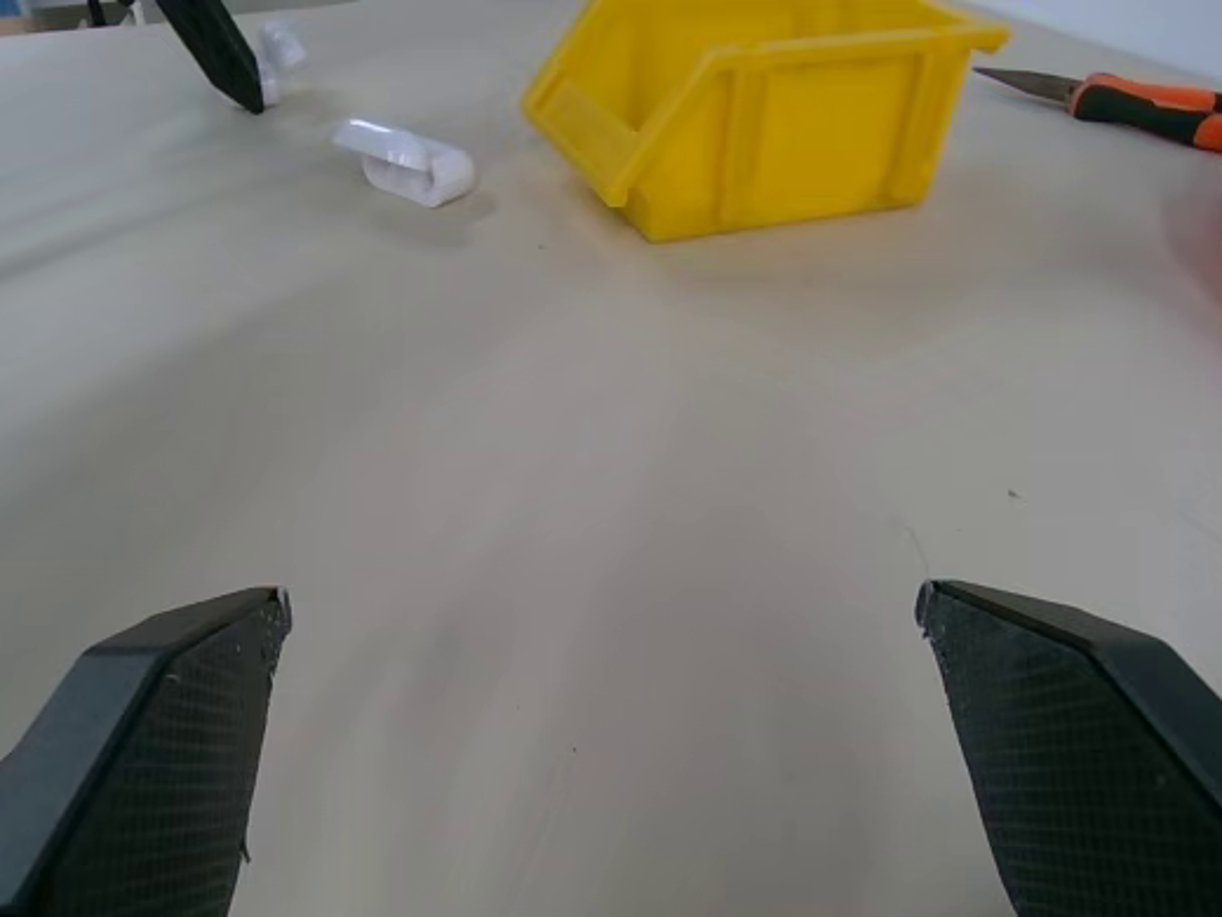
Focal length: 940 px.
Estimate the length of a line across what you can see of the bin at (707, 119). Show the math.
Real span: about 18.7 cm
Opposite edges: (529, 119), (948, 119)
Span in pixels = 948 - 529 = 419 px
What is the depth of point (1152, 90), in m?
0.531
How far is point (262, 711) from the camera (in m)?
0.095
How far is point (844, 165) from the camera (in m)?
0.407
